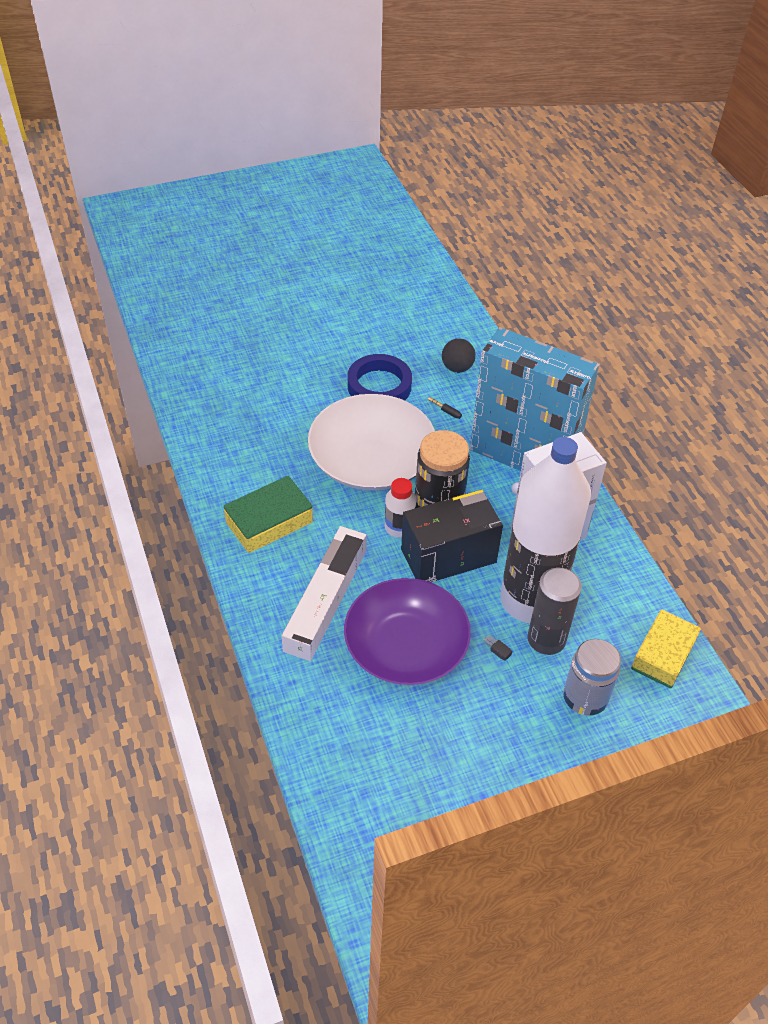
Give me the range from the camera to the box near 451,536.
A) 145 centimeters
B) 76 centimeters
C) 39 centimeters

A)

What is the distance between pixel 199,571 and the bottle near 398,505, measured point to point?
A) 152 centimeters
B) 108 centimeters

B)

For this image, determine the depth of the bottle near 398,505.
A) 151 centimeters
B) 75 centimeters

A)

